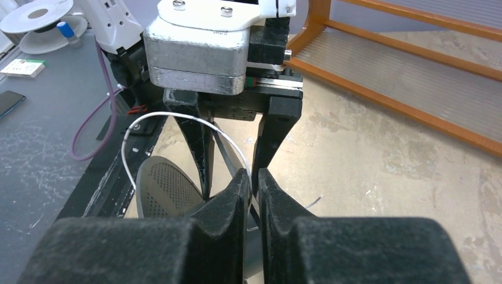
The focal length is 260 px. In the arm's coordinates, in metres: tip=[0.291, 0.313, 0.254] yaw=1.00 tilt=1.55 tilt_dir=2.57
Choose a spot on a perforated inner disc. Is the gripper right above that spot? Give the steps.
Perforated inner disc: at (168, 193)
Where the gripper would land: (278, 267)
Error right in the image ≈ -0.084 m
Error up in the image ≈ 0.024 m
Image right, in the arm's axes = (cos(yaw), sin(yaw)) = (cos(1.00), sin(1.00)) = (0.540, 0.841)
Image up, in the arm's axes = (-sin(yaw), cos(yaw)) = (-0.841, 0.540)
Move = error right × image right + error up × image up = -0.084 × (0.540, 0.841) + 0.024 × (-0.841, 0.540) = (-0.066, -0.058) m
Target = tip + move = (0.291, 0.313) + (-0.066, -0.058) = (0.225, 0.255) m
Length of the move = √((-0.066)² + (-0.058)²) = 0.088 m
Lined up (within 0.02 m)? 0.088 ≥ 0.02, so no
